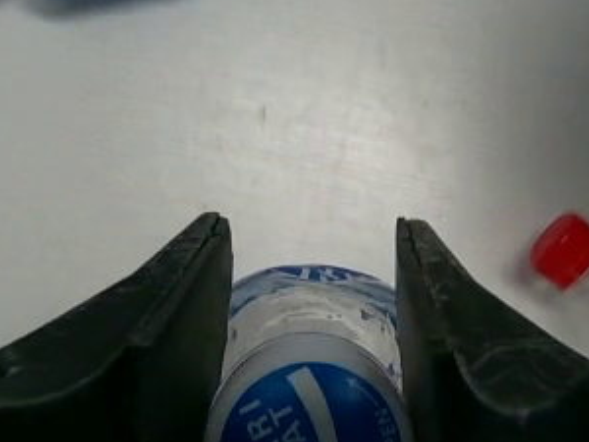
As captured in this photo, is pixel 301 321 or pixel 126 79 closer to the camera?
pixel 301 321

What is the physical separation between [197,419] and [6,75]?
29.5cm

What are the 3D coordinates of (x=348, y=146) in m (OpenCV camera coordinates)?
(0.026, -0.036, 0.368)

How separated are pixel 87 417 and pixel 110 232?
0.30 m

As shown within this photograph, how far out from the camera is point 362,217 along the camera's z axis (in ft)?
1.20

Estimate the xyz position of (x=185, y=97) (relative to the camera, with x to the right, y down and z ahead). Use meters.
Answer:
(-0.052, -0.059, 0.367)

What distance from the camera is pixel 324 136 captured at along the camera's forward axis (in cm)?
36.8

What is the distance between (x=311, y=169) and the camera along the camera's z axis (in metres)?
0.37

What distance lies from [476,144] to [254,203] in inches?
4.35

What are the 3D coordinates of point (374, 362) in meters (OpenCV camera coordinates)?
(0.011, 0.019, 0.109)

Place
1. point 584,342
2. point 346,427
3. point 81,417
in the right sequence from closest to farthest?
point 81,417 < point 346,427 < point 584,342

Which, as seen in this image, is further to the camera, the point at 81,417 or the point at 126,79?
the point at 126,79

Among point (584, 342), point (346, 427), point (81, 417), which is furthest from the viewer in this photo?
point (584, 342)

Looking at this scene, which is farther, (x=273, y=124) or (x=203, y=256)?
(x=273, y=124)

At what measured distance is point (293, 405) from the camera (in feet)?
0.34

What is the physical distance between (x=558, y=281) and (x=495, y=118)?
8.8 cm

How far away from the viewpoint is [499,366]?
0.08 metres

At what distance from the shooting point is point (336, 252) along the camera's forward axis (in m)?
0.36

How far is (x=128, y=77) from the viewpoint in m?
0.37

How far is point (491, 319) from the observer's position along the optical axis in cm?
9.3

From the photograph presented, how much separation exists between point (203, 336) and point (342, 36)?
277mm

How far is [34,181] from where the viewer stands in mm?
364

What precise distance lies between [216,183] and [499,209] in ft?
0.44
